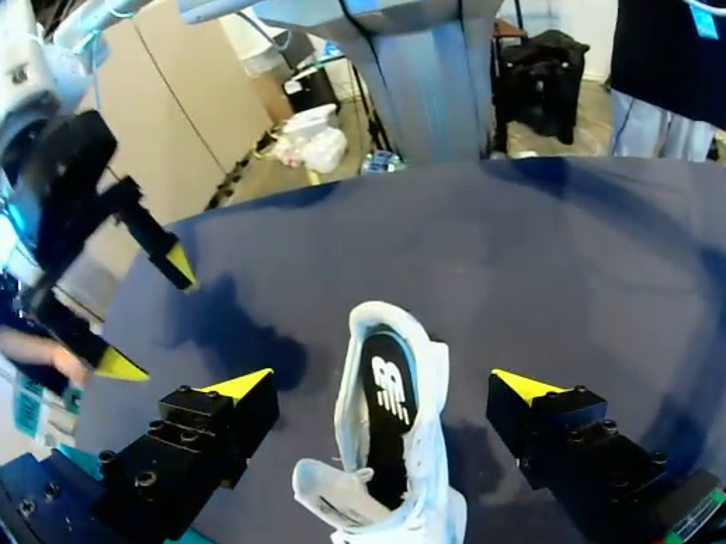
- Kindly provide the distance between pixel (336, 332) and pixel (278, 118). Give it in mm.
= 3031
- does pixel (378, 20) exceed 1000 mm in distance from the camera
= No
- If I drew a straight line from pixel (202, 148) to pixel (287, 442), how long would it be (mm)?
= 2554
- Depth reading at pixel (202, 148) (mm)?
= 2122
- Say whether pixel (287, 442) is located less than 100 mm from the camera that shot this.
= No
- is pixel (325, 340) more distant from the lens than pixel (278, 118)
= No
